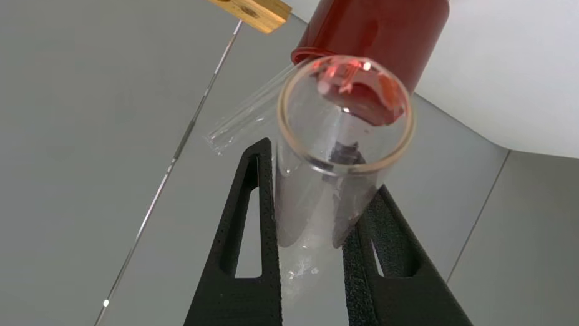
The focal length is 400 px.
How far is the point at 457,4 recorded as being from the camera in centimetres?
29.3

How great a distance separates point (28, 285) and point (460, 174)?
1.768 feet

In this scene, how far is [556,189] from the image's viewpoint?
0.627m

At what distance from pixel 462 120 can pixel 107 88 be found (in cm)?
42.9

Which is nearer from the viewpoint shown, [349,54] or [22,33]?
[349,54]

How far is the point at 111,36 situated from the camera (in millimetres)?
384

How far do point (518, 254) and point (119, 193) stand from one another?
575 mm

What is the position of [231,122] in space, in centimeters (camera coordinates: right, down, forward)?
(-6.3, -4.4, 43.7)

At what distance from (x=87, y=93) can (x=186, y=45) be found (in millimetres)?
109

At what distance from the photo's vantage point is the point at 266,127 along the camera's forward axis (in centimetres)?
45.0

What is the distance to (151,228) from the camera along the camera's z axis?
0.428 metres

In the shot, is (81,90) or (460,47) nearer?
(460,47)

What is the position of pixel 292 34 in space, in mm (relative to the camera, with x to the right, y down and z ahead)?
(3, -141, 445)

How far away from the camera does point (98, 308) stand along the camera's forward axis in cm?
42.5

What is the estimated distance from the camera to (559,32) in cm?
26.9

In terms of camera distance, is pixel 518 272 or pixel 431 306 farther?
pixel 518 272

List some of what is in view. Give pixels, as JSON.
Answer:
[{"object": "tube", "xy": [312, 195]}, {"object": "red trace", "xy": [367, 79]}]

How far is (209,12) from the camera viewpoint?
1.348ft
